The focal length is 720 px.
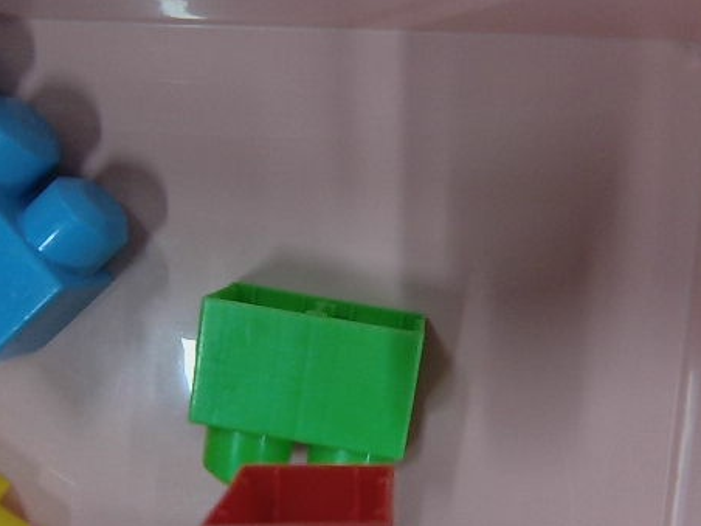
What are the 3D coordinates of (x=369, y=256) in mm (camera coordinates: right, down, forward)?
(6, -2, 233)

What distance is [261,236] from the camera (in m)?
0.238

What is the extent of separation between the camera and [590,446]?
23.0cm

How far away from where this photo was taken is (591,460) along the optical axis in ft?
0.755

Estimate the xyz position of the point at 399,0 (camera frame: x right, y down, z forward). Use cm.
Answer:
(1.3, -7.1, 19.9)

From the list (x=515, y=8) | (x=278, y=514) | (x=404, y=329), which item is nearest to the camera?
(x=278, y=514)

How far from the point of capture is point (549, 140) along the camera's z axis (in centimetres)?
22.2

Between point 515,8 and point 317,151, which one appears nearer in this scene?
point 515,8

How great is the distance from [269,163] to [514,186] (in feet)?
0.257

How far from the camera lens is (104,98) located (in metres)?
0.240

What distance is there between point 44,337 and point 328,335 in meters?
0.099

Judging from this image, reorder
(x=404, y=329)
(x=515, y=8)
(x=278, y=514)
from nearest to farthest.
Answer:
(x=278, y=514)
(x=515, y=8)
(x=404, y=329)

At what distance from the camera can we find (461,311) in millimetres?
231

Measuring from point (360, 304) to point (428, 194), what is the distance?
0.137ft

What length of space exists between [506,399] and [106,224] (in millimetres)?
136

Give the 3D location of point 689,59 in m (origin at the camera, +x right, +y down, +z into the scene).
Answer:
(0.102, -0.061, 0.215)

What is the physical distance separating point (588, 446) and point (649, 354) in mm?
36

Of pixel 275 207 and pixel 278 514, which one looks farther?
pixel 275 207

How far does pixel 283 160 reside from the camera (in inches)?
9.22

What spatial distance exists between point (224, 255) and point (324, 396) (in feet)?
0.209

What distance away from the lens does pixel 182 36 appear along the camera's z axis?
0.235 meters

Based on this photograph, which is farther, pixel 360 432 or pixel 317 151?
pixel 317 151

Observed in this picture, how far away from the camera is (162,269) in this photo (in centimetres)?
24.3
